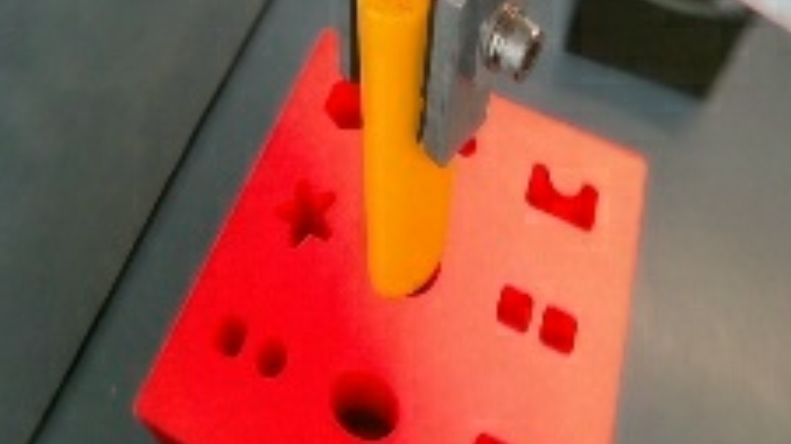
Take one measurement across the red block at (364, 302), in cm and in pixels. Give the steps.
Real size ≈ 22.5 cm
Edges: (223, 236), (609, 419)
Apparent size = √((609 - 223)² + (419 - 236)²) = 427 px
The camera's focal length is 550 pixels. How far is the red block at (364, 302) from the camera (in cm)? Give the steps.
Depth = focal length · real size / apparent size = 550 · 22.5 / 427 = 29.0 cm
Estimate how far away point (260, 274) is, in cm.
31.3
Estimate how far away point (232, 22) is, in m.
0.445
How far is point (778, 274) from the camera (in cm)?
37.4
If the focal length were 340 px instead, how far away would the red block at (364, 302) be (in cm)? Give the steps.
Depth = focal length · real size / apparent size = 340 · 22.5 / 427 = 17.9 cm
